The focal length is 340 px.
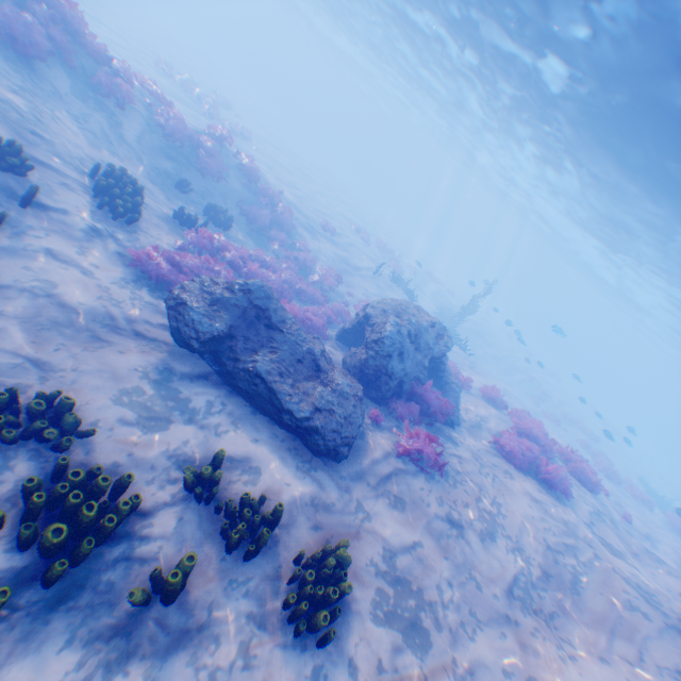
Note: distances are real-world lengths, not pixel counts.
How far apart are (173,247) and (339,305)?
7.29 m

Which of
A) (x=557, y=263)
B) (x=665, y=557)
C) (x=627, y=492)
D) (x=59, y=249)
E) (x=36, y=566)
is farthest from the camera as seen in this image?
(x=557, y=263)

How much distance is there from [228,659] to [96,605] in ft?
5.39

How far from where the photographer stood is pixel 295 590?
4840 millimetres

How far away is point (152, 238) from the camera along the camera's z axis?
986 cm

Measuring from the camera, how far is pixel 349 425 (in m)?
7.14

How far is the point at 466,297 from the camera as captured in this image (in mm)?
46594

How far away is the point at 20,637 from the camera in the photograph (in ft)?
11.2

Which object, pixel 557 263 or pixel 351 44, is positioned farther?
pixel 557 263

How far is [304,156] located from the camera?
4259 cm

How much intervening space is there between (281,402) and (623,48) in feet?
52.5

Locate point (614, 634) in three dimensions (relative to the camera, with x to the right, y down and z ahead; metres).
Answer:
(5.21, 5.60, 6.48)

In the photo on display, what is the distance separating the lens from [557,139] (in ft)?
68.3

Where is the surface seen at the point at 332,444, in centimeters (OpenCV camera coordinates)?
(-16, 209, 686)

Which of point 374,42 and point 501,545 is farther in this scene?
point 374,42

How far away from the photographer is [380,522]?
6449 mm

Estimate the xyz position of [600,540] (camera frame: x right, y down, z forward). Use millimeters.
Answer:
(7163, 5493, 9375)

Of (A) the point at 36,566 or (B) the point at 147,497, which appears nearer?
(A) the point at 36,566

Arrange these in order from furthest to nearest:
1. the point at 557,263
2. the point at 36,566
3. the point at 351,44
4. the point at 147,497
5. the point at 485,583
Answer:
1. the point at 557,263
2. the point at 351,44
3. the point at 485,583
4. the point at 147,497
5. the point at 36,566

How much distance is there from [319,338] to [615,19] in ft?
45.1

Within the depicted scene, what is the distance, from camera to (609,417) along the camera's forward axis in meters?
54.6

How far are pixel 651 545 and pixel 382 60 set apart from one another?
1759 inches

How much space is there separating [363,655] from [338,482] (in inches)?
103
